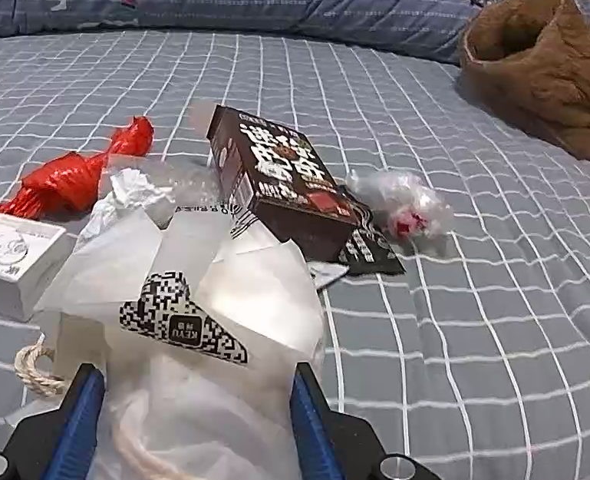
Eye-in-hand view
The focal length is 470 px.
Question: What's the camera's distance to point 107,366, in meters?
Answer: 0.094 meters

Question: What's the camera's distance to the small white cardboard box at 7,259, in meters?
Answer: 0.282 meters

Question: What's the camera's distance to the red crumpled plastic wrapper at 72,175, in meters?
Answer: 0.375 meters

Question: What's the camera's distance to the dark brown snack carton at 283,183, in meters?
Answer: 0.354 meters

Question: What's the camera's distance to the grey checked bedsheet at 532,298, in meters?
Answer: 0.388 meters

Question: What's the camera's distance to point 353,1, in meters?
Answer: 0.911 meters

